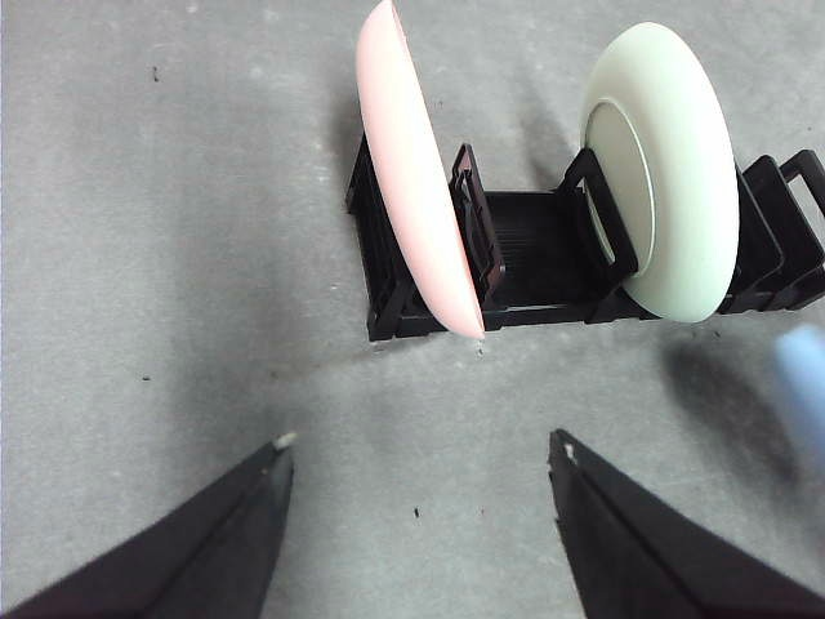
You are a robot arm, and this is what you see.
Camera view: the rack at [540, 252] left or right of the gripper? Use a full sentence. To grasp the rack at [540, 252], the jaws have to slide right.
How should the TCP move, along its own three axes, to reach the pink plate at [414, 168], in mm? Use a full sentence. Measured from the fingertips in the end effector's frame, the pink plate at [414, 168] lies 5 mm to the left, 38 mm up and 172 mm forward.
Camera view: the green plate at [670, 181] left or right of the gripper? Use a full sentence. To grasp the green plate at [670, 181], the jaws have to slide right.
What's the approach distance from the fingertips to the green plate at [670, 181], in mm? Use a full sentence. Measured along the approach axis, the fingertips are short of the green plate at [670, 181] by 223 mm.
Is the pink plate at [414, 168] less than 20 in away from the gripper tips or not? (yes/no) yes
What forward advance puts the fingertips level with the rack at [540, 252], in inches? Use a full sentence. The axial distance from the jaws to the rack at [540, 252] is 13.6 in.
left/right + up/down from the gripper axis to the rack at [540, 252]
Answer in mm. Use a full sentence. To center the rack at [540, 252] on the tool axis, the gripper moves 93 mm to the right and 48 mm down.
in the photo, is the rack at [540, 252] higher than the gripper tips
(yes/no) Yes.
